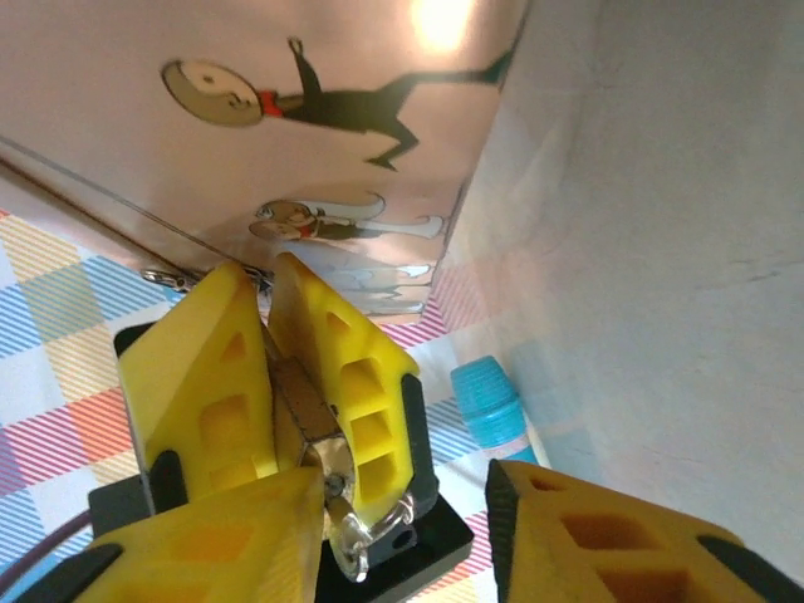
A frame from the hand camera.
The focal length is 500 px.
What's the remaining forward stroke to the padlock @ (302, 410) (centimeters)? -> Still 0.8 centimeters.
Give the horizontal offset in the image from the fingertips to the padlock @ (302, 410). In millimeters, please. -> About 20 millimeters left, I think.
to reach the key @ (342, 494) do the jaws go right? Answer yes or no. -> no
